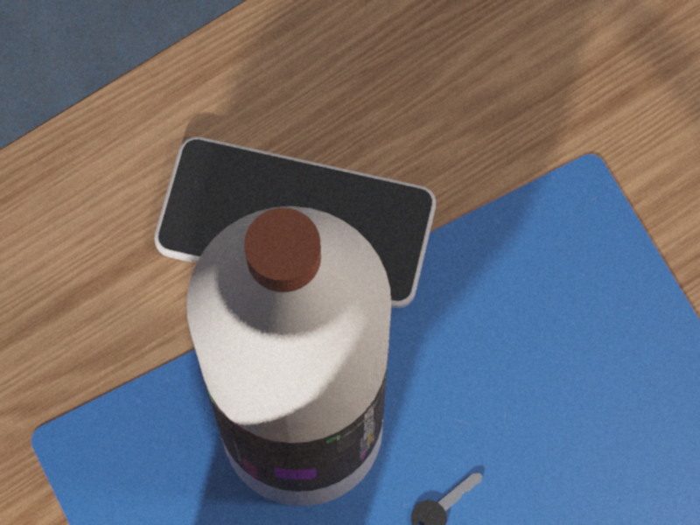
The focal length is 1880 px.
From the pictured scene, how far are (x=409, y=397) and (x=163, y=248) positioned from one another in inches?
6.37

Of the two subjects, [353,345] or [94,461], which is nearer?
[353,345]

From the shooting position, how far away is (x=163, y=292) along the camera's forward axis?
1053 mm

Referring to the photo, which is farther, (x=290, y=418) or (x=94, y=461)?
(x=94, y=461)

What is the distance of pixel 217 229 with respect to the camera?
1.055m

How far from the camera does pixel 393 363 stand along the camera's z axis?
103.9 centimetres

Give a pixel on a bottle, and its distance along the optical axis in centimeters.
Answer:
(293,351), 77.2 centimeters

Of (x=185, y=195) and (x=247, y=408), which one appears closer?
(x=247, y=408)

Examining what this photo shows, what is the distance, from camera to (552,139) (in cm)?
108.2

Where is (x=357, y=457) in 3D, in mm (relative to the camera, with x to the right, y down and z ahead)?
(4, 99, 952)

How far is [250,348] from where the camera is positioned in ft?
2.544

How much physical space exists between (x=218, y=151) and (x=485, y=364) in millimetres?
194

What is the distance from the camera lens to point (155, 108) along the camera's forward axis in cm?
108.8

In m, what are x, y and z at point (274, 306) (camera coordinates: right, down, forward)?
(-0.030, 0.018, 0.754)

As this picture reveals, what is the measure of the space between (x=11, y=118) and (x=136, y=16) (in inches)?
6.88

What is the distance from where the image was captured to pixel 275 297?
74.8cm

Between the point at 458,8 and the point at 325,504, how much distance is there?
0.306m

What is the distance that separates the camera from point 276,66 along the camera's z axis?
1.097 meters
